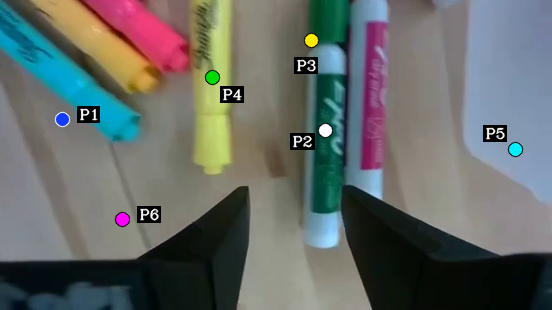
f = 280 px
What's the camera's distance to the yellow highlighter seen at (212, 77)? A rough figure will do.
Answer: 12 cm.
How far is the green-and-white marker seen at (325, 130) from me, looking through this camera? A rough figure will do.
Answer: 12 cm.
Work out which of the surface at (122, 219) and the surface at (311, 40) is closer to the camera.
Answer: The surface at (311, 40).
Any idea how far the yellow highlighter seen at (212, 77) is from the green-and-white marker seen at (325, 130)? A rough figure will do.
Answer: 5 cm.
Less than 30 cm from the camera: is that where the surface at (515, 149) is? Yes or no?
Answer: Yes.
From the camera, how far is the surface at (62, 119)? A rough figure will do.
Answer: 14 cm.
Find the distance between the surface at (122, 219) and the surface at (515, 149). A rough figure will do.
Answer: 21 cm.
